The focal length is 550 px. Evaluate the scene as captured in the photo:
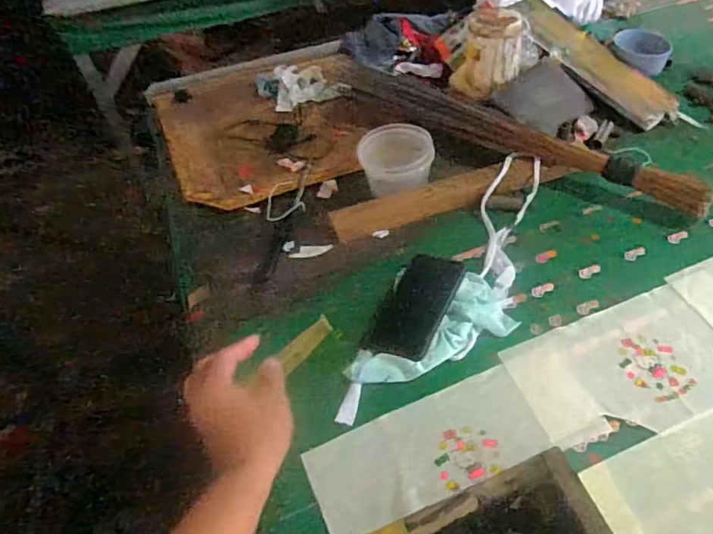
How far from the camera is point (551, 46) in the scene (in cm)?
102.2

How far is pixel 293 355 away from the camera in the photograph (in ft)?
2.258

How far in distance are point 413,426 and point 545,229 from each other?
1.223 ft

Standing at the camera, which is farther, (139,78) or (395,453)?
(139,78)

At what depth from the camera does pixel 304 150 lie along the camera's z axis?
38.09 inches

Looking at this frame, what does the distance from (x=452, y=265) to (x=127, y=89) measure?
140.0 cm

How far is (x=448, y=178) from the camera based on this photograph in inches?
34.00

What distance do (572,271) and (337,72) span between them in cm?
64.6

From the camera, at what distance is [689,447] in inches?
21.63

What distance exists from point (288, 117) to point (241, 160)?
13.1 cm

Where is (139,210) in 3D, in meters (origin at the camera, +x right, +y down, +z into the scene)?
(-0.796, -0.215, 2.209)

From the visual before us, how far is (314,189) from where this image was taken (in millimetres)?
924

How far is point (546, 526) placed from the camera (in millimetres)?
502

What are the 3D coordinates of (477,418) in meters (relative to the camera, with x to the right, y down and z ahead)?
(0.140, 0.174, 0.622)

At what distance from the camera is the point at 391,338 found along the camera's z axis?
0.706 meters

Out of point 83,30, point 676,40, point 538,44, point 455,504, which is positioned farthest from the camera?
point 83,30

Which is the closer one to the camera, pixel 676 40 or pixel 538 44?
pixel 538 44

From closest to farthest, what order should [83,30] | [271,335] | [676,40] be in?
1. [271,335]
2. [676,40]
3. [83,30]

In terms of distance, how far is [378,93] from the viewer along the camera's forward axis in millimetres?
1018

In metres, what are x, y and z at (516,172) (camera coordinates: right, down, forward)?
(0.258, -0.152, 0.856)

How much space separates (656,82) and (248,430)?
3.145ft

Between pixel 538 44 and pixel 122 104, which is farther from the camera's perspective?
pixel 122 104

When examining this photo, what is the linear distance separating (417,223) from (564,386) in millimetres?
330
